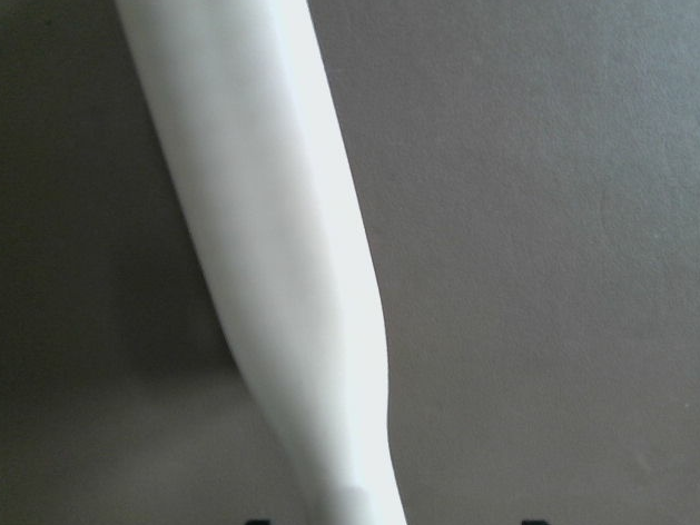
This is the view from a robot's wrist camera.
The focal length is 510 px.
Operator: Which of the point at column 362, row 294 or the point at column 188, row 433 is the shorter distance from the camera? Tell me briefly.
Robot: The point at column 362, row 294, it seems.
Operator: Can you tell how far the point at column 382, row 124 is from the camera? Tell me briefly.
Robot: 0.170 m, roughly.
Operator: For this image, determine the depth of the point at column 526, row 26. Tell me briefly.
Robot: I'd estimate 0.166 m.
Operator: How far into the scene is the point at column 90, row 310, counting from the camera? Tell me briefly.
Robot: Roughly 0.178 m from the viewpoint.
